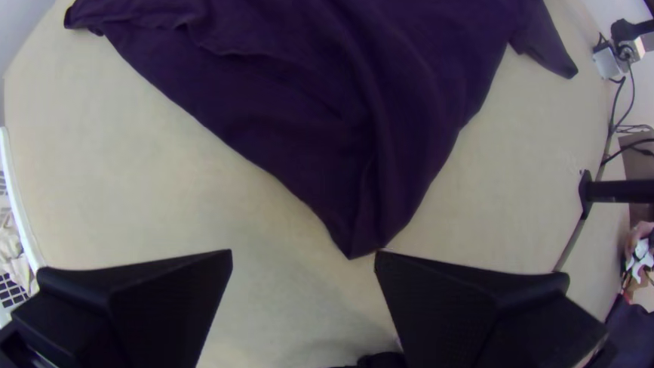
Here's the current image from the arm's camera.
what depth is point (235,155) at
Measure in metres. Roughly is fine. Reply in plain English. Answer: I'd estimate 0.18 m.
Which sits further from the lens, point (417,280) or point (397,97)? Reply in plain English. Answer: Point (397,97), I'd say.
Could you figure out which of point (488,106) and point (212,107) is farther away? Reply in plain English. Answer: Point (488,106) is the farther one.
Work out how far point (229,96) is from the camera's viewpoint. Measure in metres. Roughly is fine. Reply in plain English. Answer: Depth: 0.18 m.
